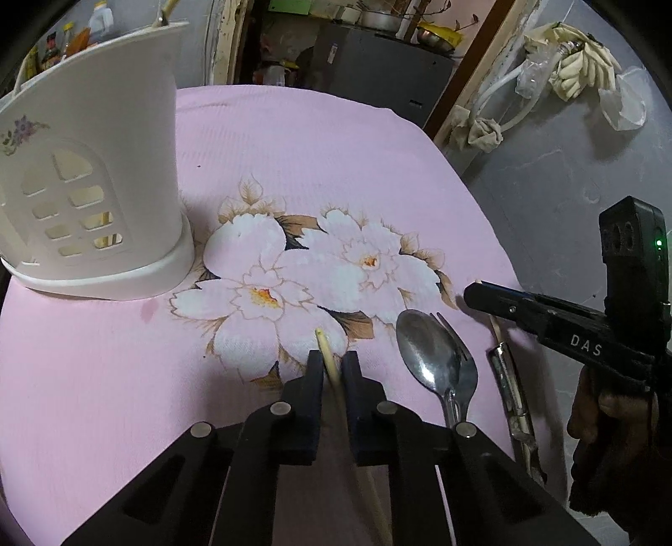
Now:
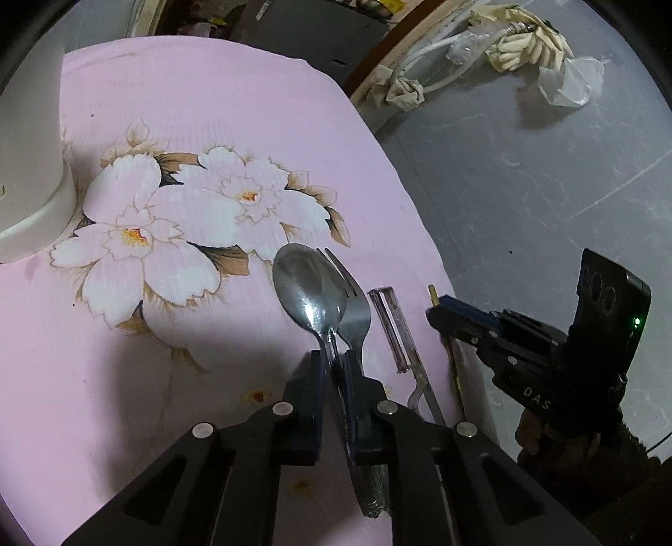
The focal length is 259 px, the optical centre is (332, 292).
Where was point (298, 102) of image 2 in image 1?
[397, 158]
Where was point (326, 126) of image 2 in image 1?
[426, 183]
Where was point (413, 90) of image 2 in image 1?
[491, 130]
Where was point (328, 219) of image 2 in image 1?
[438, 283]
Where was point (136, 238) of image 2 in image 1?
[266, 299]
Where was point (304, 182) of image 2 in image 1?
[415, 245]
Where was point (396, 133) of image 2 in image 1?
[481, 175]
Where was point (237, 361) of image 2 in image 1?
hidden
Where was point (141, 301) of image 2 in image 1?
[277, 362]
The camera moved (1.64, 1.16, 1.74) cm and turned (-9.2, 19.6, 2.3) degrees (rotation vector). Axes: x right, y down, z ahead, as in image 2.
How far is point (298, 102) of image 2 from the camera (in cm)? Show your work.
In image 1: (397, 158)
Lens distortion: too large to triangulate
Depth ≈ 22.2 cm
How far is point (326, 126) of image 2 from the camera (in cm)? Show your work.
In image 1: (426, 183)
Lens distortion: too large to triangulate
Depth ≈ 23.1 cm
